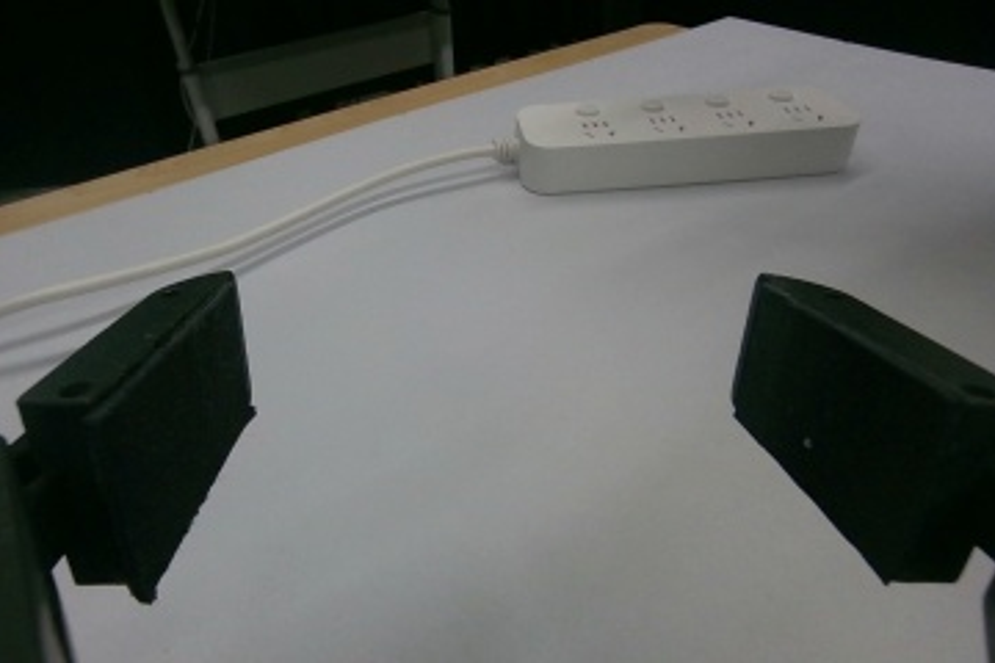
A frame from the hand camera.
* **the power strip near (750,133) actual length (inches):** 7.8
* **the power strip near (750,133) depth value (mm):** 348
